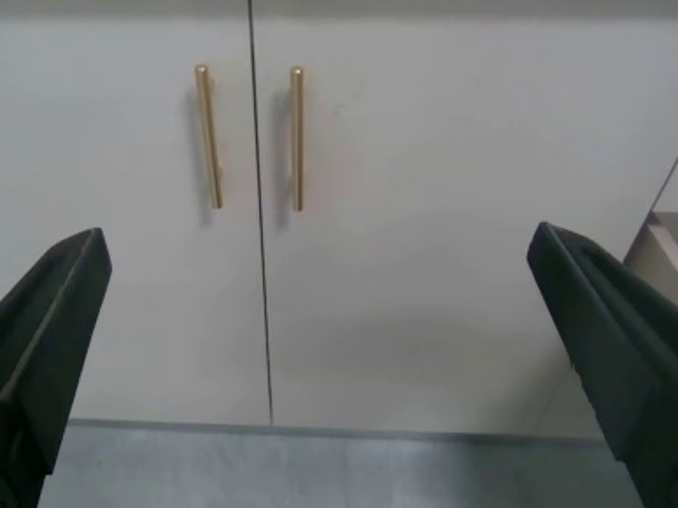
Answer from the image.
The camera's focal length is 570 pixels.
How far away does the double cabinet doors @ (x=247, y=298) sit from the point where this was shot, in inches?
26.7in
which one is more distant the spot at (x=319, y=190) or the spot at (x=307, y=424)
the spot at (x=307, y=424)
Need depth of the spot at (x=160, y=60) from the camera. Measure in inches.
18.6in
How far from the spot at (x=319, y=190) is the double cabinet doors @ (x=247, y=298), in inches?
7.2in
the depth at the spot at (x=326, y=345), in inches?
29.3in
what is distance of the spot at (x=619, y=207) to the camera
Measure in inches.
24.1in
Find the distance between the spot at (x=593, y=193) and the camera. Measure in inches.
23.5in
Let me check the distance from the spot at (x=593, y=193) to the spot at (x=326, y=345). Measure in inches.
14.1in
